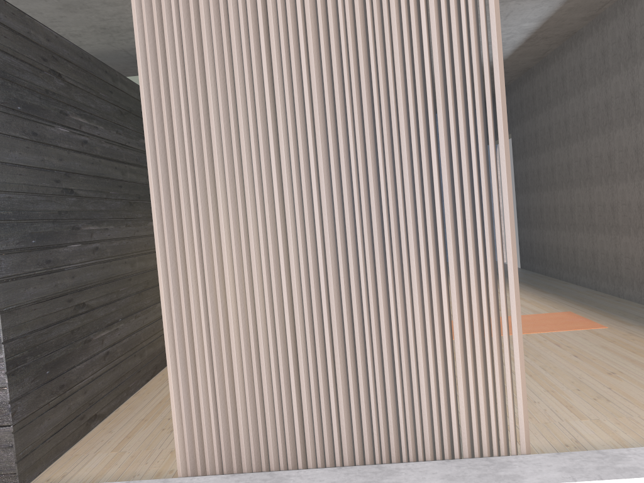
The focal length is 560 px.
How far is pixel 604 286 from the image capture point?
578 cm

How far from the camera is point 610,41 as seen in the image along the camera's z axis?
5.23 meters

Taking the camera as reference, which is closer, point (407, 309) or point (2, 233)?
point (407, 309)

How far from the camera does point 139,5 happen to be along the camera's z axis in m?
1.72

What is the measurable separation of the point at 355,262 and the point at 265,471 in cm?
72

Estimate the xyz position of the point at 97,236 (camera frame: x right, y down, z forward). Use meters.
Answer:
(-1.32, -0.03, 3.27)

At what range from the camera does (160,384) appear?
3.79 m

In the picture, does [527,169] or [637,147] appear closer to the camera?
[637,147]

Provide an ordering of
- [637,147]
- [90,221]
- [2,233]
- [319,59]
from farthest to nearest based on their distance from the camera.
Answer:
[637,147], [90,221], [2,233], [319,59]

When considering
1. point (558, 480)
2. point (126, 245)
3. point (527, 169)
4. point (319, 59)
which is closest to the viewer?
point (558, 480)

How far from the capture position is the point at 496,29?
168 cm

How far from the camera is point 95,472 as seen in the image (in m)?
2.47

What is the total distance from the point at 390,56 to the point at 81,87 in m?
2.24

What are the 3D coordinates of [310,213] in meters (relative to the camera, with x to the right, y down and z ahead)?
(-0.04, -0.09, 1.73)

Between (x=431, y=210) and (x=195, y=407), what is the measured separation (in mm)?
967

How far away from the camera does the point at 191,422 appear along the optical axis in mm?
1790

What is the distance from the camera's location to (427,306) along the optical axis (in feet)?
5.64

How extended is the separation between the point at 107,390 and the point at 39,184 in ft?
4.17

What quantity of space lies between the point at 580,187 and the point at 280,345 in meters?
5.41

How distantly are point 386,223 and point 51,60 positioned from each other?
219cm

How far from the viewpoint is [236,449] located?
177 centimetres

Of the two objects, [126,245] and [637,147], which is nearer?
[126,245]

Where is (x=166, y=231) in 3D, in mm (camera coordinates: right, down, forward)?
(-484, -32, 1743)
